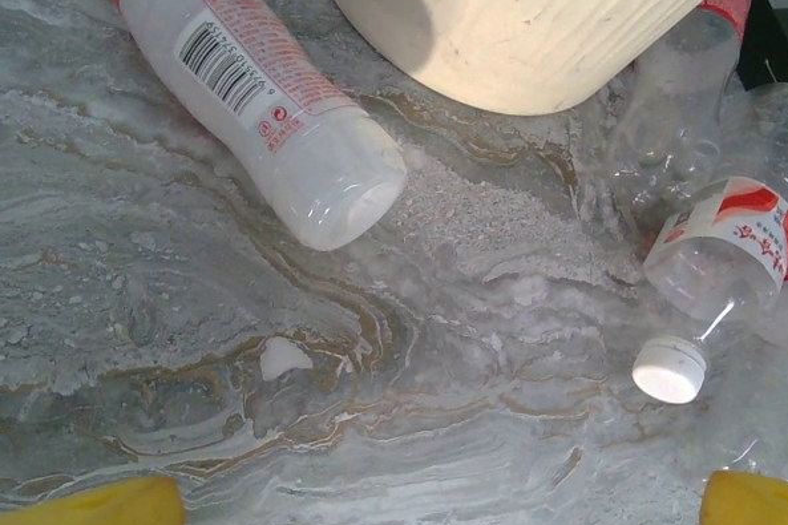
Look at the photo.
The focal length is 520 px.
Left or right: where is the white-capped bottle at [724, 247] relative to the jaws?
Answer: Going by the photo, right.
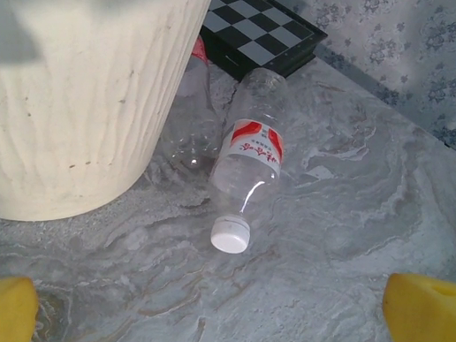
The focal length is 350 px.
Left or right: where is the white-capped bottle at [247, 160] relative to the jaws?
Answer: Going by the photo, right.
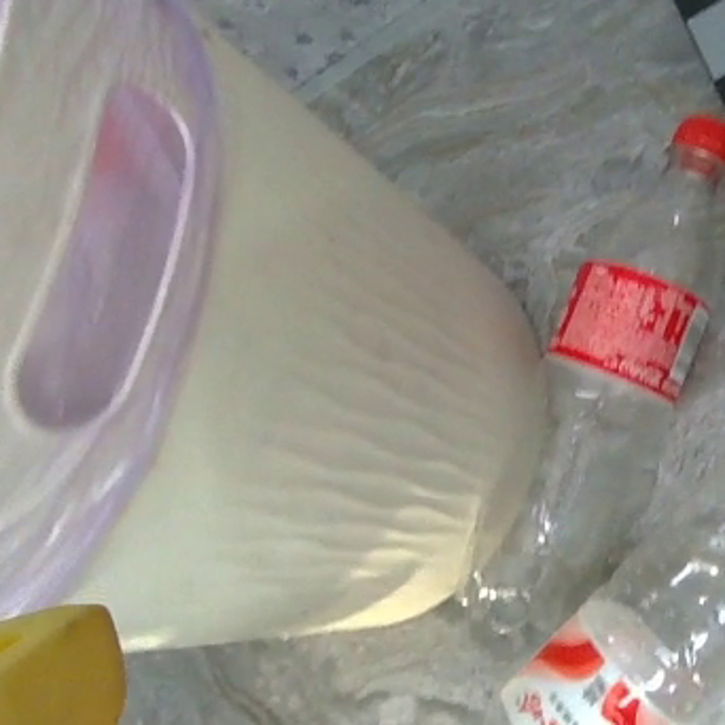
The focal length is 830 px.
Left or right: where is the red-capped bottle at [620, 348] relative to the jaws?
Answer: Going by the photo, right.
